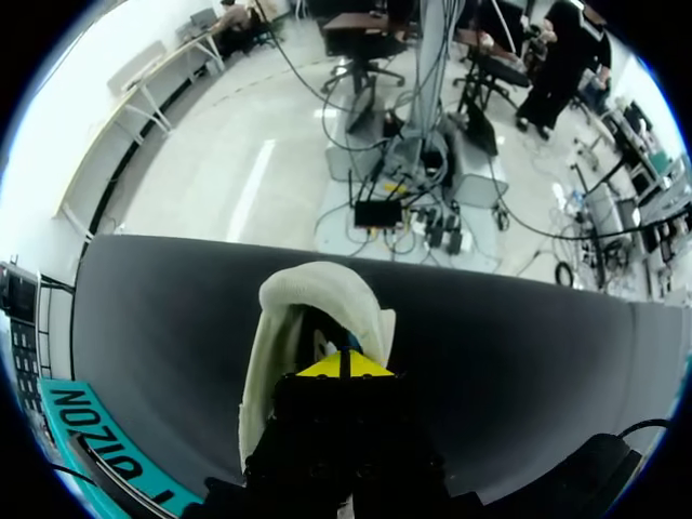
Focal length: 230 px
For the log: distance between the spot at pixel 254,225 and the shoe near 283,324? Roughly 43.8 inches.
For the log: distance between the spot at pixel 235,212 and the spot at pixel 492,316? Roughly 51.0 inches.
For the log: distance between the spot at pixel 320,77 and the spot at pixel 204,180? Roughly 54.7 inches.
